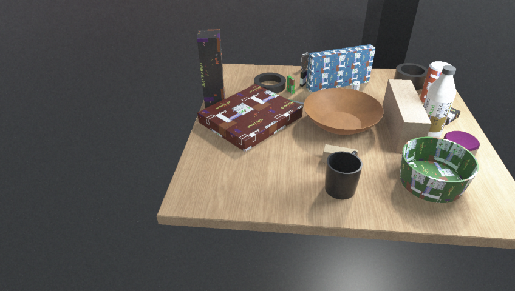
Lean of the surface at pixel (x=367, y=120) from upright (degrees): 51
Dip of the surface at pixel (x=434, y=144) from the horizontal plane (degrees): 83
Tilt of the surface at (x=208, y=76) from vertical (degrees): 0
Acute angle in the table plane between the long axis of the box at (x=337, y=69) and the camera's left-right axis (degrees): 17
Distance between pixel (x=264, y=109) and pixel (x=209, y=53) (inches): 8.8
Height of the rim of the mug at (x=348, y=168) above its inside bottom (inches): 3.1
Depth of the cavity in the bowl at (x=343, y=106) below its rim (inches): 2.1
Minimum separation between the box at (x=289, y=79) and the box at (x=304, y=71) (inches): 1.7
